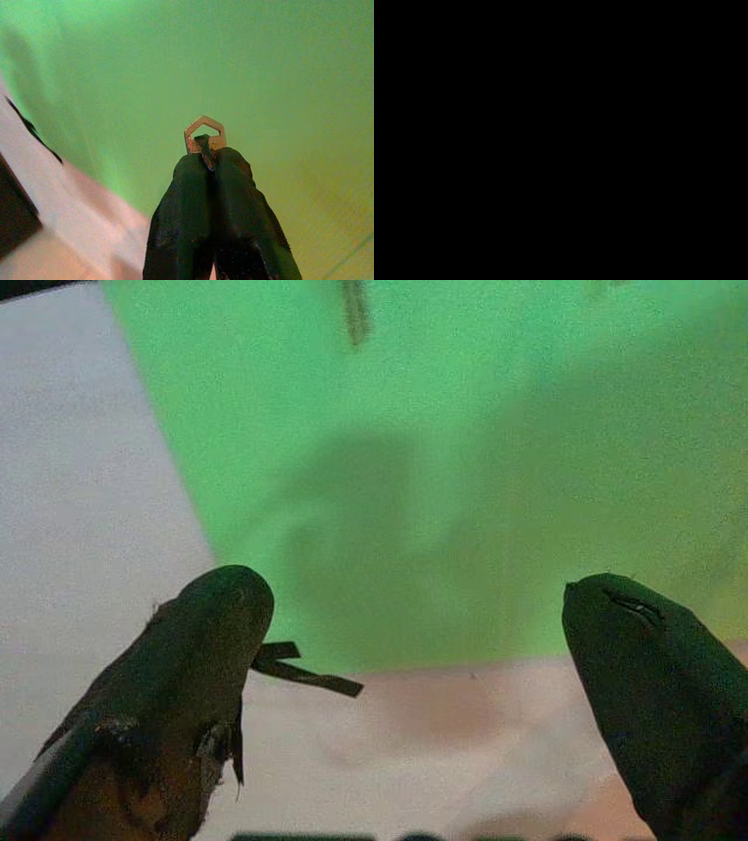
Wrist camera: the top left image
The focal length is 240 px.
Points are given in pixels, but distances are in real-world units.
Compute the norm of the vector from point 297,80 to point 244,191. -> I get 81mm.
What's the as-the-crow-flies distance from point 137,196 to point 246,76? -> About 223mm apart.
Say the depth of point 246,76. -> That's 137mm.
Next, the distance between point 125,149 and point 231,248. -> Roughly 216mm in a straight line.
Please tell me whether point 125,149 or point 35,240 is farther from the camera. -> Looks like point 35,240.
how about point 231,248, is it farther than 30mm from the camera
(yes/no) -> yes
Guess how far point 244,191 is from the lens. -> Roughly 67mm from the viewpoint.
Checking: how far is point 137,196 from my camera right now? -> 303mm or so.
